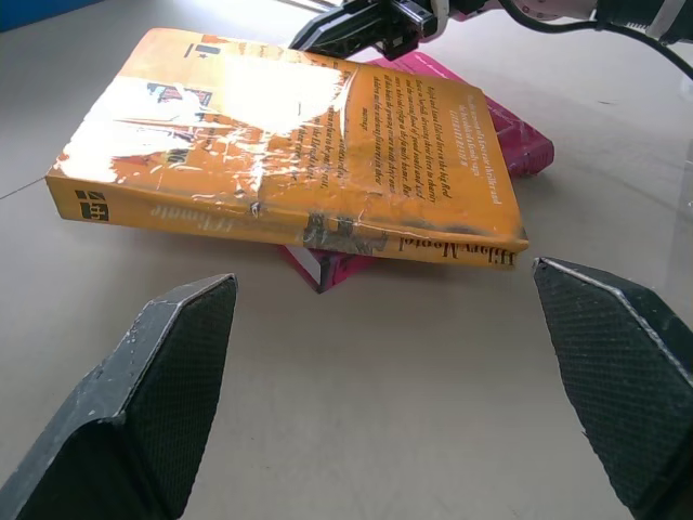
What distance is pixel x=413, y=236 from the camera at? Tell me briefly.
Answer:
About 19.7 cm.
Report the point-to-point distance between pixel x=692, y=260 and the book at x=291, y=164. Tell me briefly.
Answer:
Close to 27.5 cm.
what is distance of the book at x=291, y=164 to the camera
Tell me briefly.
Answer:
21.0 cm or so.
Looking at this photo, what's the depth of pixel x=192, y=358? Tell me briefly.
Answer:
Roughly 7.5 cm.
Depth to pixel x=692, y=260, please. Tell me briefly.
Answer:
Maybe 28.4 cm.
